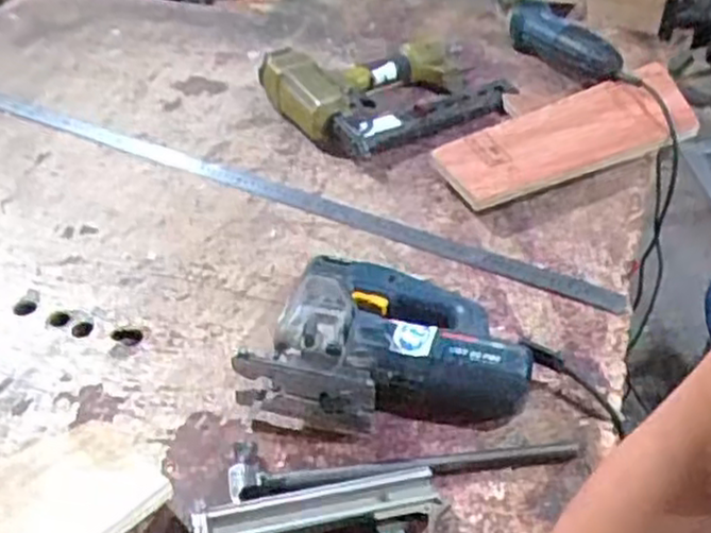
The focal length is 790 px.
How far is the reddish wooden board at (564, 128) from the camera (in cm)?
99.8
